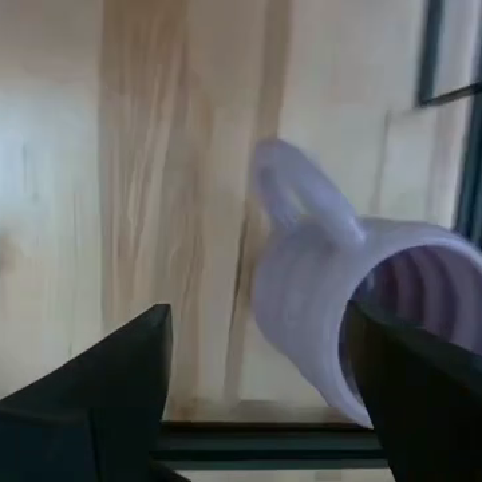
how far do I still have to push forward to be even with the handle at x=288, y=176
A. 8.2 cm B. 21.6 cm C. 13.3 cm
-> A.
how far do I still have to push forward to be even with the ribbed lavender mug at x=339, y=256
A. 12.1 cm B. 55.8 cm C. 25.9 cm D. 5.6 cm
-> D.
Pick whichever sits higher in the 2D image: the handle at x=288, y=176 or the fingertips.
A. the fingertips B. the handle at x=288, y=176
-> B.
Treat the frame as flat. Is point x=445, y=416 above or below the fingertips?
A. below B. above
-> A.
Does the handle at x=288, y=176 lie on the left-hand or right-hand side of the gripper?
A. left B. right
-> B.
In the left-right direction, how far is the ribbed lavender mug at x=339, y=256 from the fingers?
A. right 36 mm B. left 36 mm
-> A.
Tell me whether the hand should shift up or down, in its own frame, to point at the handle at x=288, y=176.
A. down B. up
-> B.
